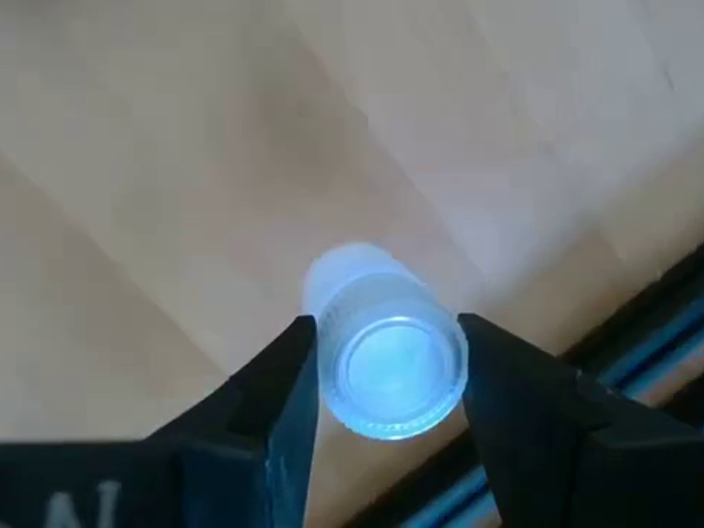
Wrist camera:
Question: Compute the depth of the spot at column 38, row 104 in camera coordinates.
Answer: ~142 mm

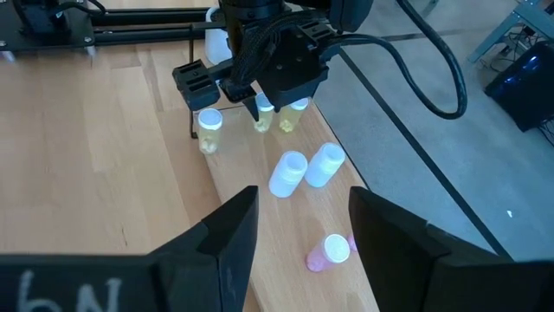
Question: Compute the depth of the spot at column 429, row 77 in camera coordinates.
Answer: ~2270 mm

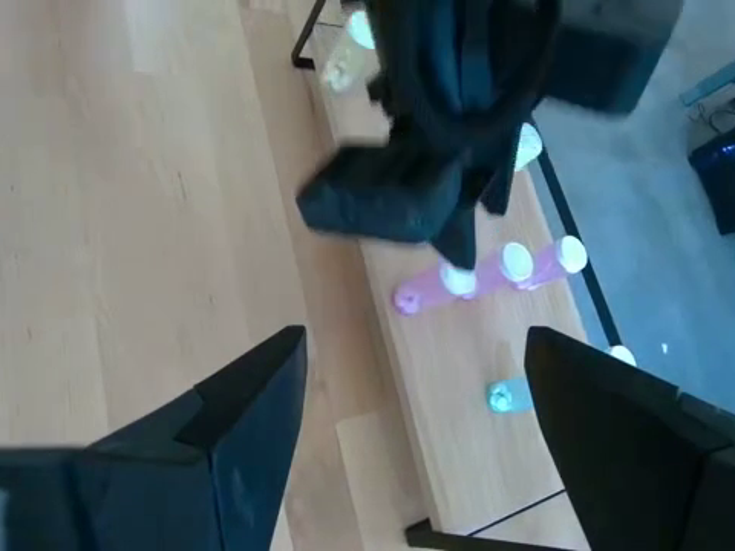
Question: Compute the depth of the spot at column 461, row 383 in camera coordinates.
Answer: ~358 mm

